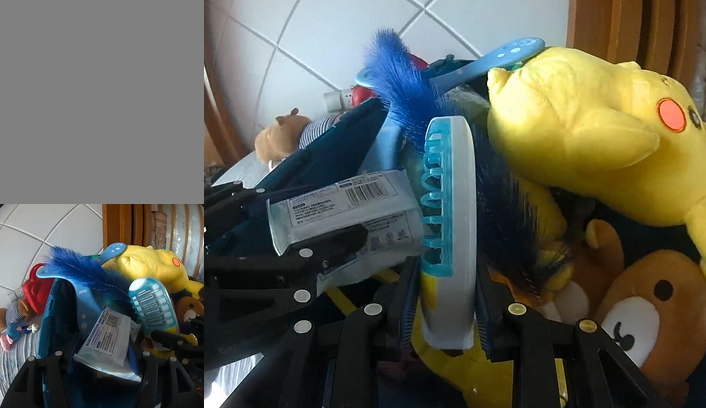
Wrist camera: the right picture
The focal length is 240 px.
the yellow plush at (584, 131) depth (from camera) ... 0.132 m
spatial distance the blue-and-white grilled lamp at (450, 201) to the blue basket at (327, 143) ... 0.168 m
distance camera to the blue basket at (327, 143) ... 0.197 m
